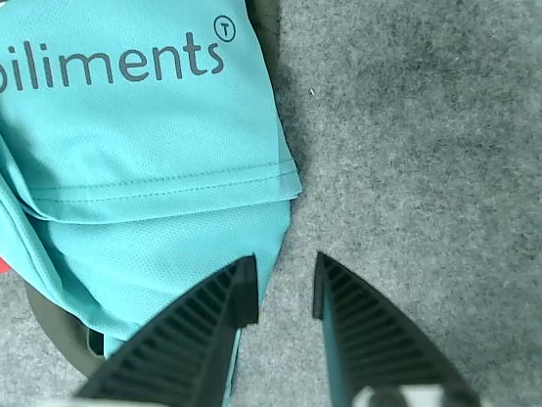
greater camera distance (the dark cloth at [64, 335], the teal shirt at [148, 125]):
the dark cloth
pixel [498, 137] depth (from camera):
9.1 inches
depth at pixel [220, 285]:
4.6 inches
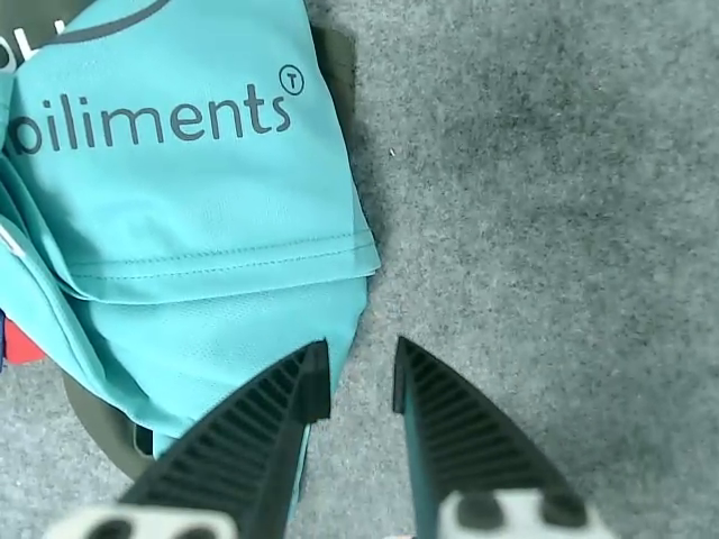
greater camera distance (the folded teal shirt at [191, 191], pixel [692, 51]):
pixel [692, 51]
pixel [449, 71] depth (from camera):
9.2 inches
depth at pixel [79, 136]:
7.1 inches
